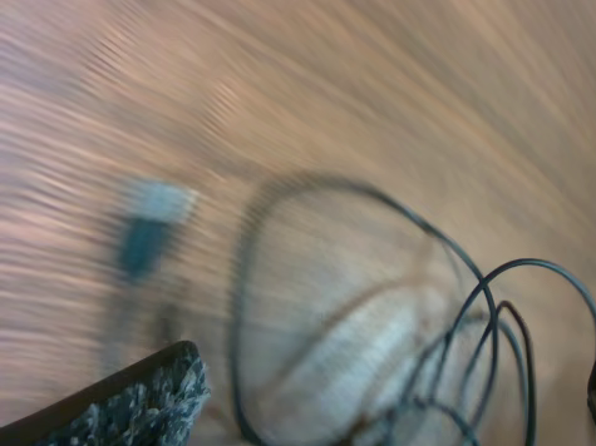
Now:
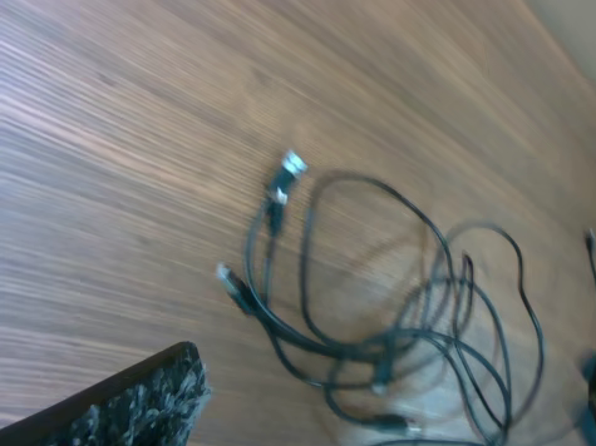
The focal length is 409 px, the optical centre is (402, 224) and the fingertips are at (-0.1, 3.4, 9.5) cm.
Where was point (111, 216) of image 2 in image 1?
out of view
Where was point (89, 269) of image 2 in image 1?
out of view
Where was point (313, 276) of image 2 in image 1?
[255, 352]
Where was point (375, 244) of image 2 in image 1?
[362, 284]
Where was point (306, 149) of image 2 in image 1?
[240, 131]
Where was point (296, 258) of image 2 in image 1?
[221, 328]
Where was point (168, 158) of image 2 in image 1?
out of view
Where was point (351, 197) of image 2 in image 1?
[323, 210]
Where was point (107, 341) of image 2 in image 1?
out of view
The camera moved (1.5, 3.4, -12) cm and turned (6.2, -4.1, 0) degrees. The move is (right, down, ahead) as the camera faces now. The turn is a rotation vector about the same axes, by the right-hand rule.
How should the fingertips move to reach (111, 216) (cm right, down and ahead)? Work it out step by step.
Match in image 1: out of view, so can't triangulate
Depth: about 21.1 cm
Right of the camera: about -15.3 cm
Down from the camera: about -0.4 cm
From the fingertips = (right, down, depth) - fingertips = (-15.3, -0.4, 21.1) - (-0.1, 3.4, 9.5) = (-15.2, -3.8, 11.6) cm
Between the fingers? no
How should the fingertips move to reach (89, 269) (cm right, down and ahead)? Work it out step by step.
Match in image 1: out of view, so can't triangulate
Depth: about 20.3 cm
Right of the camera: about -15.8 cm
Down from the camera: about 2.3 cm
From the fingertips = (right, down, depth) - fingertips = (-15.8, 2.3, 20.3) - (-0.1, 3.4, 9.5) = (-15.7, -1.1, 10.8) cm
Between the fingers? no
